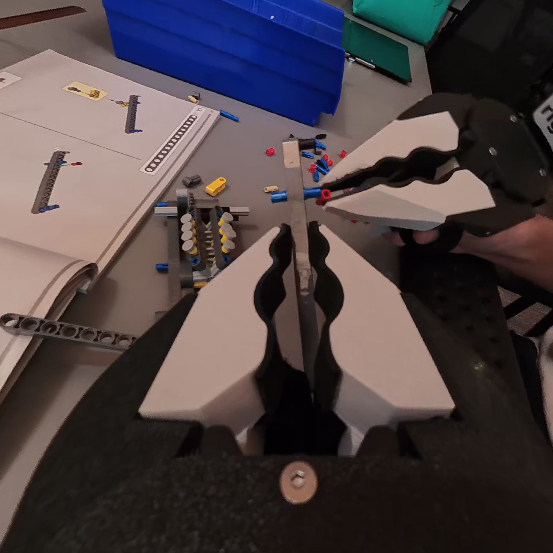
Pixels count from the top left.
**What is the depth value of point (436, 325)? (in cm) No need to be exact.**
approx. 8 cm

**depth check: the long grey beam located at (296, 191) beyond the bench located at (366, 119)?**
no

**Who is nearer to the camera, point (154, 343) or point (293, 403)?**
point (154, 343)

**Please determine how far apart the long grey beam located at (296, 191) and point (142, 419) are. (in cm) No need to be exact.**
approx. 11 cm

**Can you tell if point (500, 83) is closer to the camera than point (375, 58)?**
no

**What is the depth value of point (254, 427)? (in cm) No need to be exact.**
approx. 18 cm

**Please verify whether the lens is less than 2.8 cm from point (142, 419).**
no

